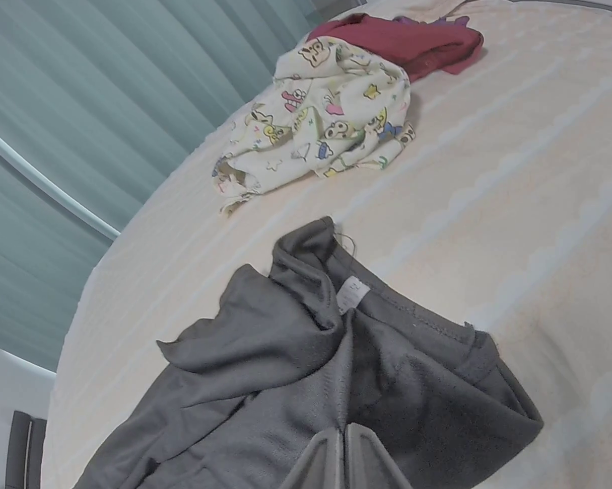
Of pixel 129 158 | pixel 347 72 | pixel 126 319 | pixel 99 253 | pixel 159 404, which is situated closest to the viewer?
pixel 159 404

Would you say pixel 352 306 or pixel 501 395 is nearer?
pixel 501 395

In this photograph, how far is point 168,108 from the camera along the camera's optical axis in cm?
126.9

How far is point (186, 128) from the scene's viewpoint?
53.22 inches

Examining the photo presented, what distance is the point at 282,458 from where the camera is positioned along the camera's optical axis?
12.1cm

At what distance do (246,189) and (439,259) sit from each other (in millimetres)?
292

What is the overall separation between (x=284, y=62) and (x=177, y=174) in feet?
2.732

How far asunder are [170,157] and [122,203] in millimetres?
389

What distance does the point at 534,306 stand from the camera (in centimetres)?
11.0

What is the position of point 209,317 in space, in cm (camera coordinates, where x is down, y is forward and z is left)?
(7.8, 27.6, 10.8)

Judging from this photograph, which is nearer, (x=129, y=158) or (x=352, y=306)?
(x=352, y=306)

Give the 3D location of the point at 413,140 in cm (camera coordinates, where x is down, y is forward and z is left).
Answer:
(-11.5, 26.3, -11.2)

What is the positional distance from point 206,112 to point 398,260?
4.946ft

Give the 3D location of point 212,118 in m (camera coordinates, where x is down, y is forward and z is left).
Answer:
(-0.695, 1.379, 0.513)

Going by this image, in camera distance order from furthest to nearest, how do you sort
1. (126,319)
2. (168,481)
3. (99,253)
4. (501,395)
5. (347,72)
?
(99,253) → (126,319) → (347,72) → (168,481) → (501,395)

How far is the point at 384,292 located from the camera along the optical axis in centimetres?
17.3

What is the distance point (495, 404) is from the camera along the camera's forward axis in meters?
0.079

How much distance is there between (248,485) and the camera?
11.7 cm

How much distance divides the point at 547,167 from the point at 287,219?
0.836ft

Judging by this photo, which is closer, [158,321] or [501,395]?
[501,395]

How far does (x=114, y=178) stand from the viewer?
1.316m

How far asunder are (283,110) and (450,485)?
1.409ft

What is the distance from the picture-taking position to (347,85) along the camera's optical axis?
0.290 meters
